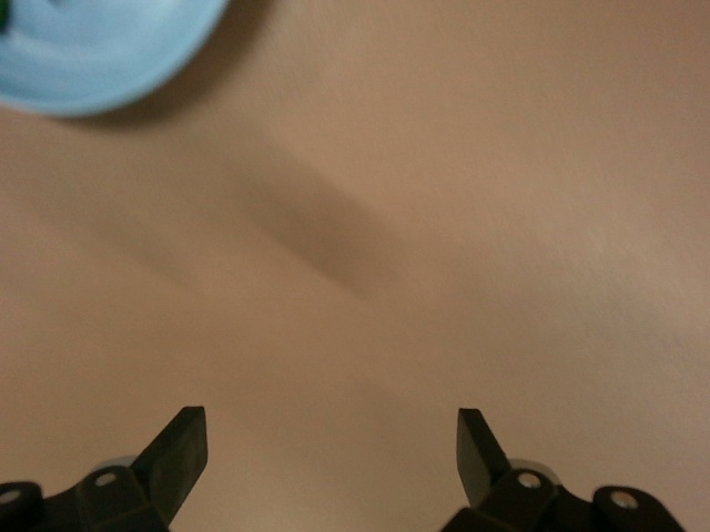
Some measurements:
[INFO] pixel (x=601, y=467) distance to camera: 262 millimetres
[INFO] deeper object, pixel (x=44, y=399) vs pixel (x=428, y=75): pixel (x=44, y=399)
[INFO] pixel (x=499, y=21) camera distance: 195 millimetres
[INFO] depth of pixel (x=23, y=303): 263 millimetres
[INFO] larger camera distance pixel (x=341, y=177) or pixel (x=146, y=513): pixel (x=341, y=177)
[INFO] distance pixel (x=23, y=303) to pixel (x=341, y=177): 213 millimetres
